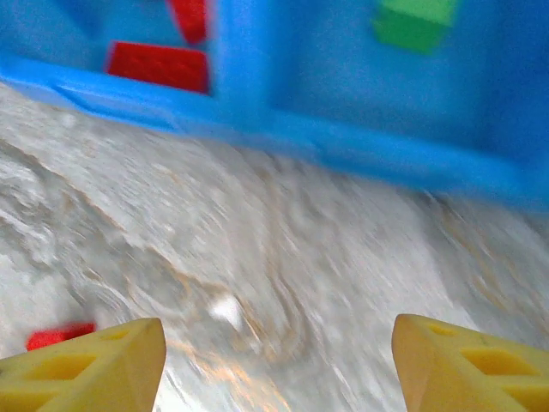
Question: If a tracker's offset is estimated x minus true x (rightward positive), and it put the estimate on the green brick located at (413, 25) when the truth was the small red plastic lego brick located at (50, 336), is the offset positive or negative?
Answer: positive

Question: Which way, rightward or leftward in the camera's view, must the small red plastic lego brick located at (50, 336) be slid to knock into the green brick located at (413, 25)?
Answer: rightward

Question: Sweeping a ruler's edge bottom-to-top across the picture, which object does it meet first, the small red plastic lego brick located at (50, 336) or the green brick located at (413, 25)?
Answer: the small red plastic lego brick

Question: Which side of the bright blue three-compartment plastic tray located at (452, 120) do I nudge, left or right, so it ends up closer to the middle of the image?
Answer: right

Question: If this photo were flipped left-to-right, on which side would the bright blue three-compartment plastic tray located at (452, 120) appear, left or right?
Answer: left

